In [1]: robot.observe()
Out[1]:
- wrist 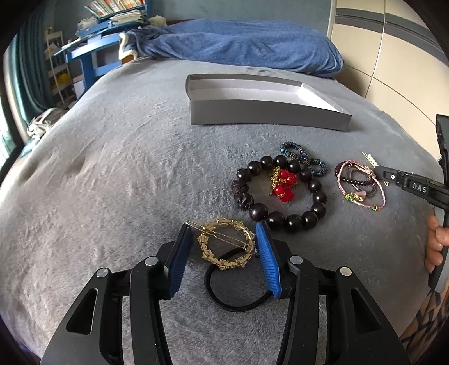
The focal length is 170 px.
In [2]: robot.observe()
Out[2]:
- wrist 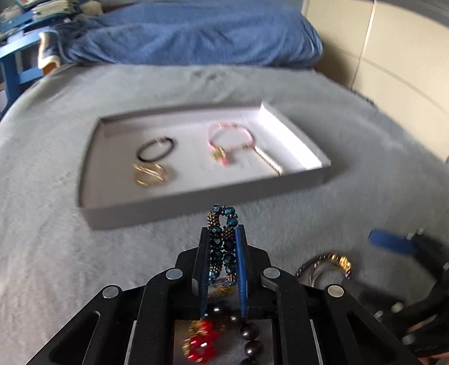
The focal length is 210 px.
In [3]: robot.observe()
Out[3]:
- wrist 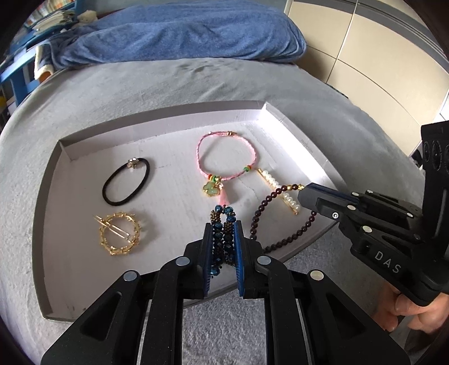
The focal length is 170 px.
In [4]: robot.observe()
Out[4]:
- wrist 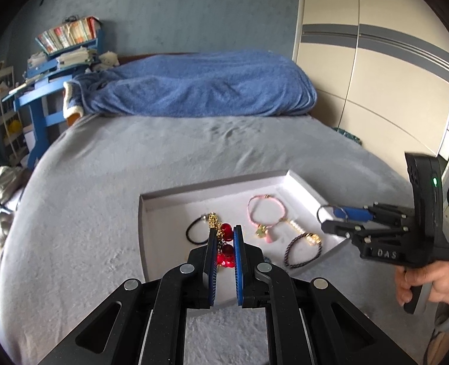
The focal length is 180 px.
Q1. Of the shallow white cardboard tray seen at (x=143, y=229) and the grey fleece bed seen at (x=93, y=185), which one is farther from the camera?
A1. the grey fleece bed

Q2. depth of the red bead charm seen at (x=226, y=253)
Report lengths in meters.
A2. approx. 0.116 m

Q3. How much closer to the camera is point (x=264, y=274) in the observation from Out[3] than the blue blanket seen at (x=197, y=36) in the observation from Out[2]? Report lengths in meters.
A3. 0.675 m

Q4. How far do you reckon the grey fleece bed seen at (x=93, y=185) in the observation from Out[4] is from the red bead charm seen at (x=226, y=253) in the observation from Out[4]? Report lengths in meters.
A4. approx. 0.351 m

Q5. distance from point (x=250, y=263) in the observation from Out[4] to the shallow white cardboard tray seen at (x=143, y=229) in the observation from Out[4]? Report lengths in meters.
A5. approx. 0.196 m

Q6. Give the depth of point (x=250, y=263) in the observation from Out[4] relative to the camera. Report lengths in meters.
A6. approx. 0.080 m

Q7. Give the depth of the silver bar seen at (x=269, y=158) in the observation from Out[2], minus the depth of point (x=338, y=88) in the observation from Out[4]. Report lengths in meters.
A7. -0.923 m

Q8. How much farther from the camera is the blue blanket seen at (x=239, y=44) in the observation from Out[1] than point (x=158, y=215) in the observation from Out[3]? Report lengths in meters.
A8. 0.589 m

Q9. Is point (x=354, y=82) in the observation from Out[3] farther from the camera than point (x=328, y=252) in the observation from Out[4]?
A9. yes

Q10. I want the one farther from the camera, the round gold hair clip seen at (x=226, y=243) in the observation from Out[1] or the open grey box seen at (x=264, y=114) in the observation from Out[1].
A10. the open grey box

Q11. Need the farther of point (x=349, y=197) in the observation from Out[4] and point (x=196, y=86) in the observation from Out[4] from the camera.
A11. point (x=196, y=86) in the observation from Out[4]

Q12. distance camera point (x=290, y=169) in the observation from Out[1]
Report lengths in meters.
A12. approx. 0.162 m

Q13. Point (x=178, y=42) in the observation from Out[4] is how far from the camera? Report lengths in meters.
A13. approx. 1.199 m

